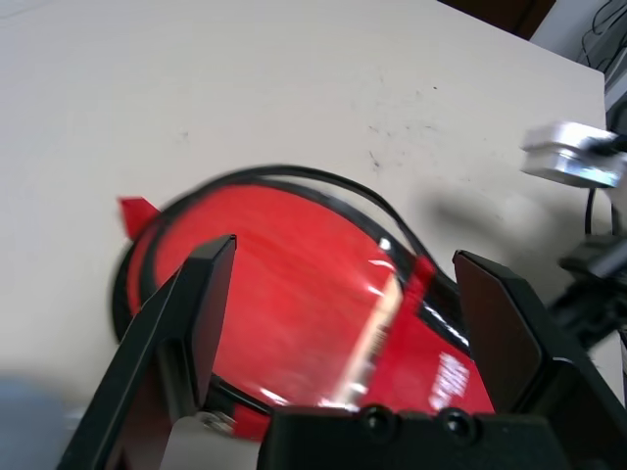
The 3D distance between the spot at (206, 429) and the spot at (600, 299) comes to 24.3 cm.
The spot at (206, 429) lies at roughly 21.5 cm from the camera.
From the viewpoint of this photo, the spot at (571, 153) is 22.6 cm away.
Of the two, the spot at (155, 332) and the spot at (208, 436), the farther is the spot at (208, 436).
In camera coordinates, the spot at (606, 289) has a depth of 23.0 cm.
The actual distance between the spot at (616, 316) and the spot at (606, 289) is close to 1.6 cm.
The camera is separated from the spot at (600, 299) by 23.1 cm.
